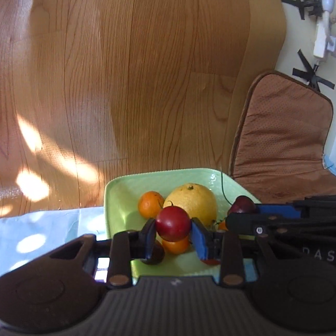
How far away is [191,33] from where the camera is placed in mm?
225

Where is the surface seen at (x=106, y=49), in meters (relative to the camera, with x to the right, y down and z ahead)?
(-0.083, -0.159, 0.212)

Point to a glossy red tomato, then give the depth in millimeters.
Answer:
[173,224], 137 millimeters

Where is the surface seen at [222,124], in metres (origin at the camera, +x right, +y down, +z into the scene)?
(0.101, -0.081, 0.340)

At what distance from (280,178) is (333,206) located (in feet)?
0.89

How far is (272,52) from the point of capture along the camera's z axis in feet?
0.88

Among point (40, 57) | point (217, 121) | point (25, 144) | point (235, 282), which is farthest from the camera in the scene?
point (217, 121)

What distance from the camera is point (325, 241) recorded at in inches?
2.62

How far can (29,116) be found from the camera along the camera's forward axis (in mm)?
228

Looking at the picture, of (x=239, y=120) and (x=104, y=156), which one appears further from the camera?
(x=239, y=120)

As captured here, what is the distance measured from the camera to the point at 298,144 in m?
0.40

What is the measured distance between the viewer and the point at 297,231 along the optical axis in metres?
0.09

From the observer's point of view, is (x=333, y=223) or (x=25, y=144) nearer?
(x=333, y=223)

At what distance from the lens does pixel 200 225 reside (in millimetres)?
127

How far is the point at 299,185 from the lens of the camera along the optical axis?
34.6 centimetres

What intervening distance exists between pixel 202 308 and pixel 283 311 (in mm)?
25

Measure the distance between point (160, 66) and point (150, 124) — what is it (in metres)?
0.09

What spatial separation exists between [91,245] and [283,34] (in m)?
0.41
